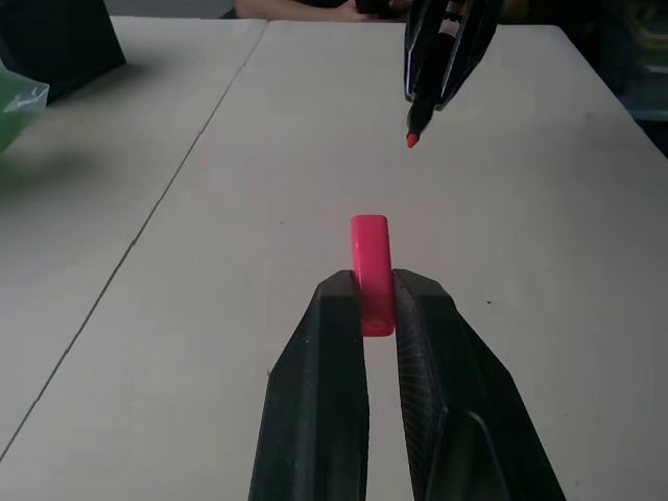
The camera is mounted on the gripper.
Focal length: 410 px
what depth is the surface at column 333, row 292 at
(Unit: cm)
Around 8.1 cm.
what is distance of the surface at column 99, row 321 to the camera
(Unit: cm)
Around 22.3 cm.
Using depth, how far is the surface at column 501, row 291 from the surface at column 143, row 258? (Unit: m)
Around 0.215 m.
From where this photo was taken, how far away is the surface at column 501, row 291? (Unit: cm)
Around 23.0 cm.
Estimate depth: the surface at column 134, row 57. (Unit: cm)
Around 47.1 cm.
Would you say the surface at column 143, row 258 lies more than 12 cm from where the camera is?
Yep.
